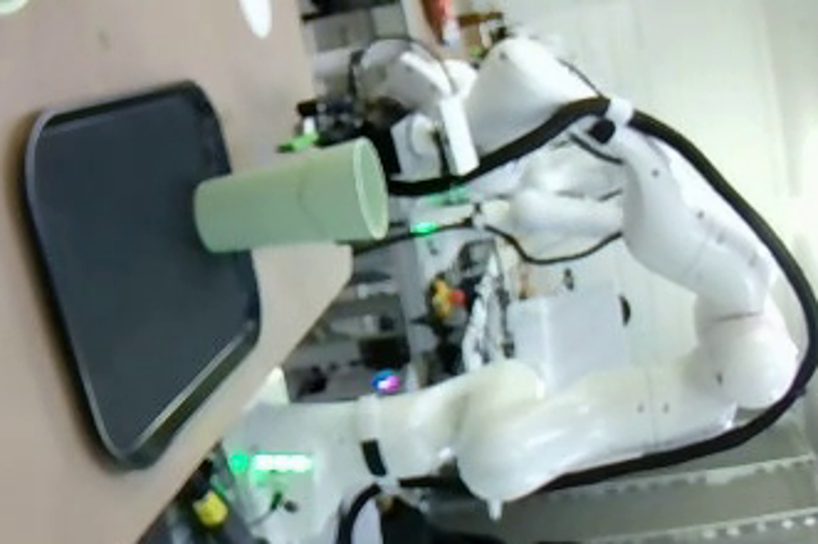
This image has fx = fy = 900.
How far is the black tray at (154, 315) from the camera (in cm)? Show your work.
True size ≈ 26.2 cm
Edge pixels: (108, 103), (182, 426)
Size in pixels = √((182 − 108)² + (426 − 103)²) = 331 px
Distance from the camera = focal length × true size ÷ size in pixels = 900 × 26.2 ÷ 331 = 71.2 cm
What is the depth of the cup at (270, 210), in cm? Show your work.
True size ≈ 17.2 cm
Edge pixels: (196, 227), (384, 185)
Size in pixels = √((384 − 196)² + (227 − 185)²) = 193 px
Distance from the camera = focal length × true size ÷ size in pixels = 900 × 17.2 ÷ 193 = 80.2 cm
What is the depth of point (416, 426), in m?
1.138
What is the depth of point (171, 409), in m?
0.714
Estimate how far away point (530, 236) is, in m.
2.535
